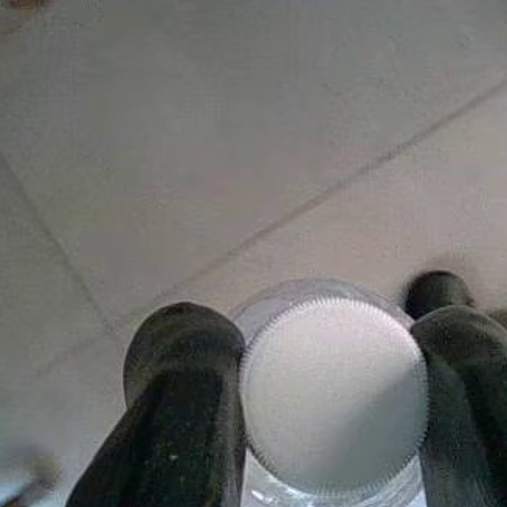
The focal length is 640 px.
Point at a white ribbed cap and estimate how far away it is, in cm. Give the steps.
Pixel: (334, 372)
Edges: (334, 298), (334, 492)
Size in the image = 492 − 298 = 194 px
True size ≈ 2.6 cm
Distance = focal length × true size / size in the image = 640 × 2.6 / 194 = 8.6 cm
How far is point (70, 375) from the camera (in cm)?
73.6
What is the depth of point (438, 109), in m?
0.613
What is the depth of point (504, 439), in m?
0.066
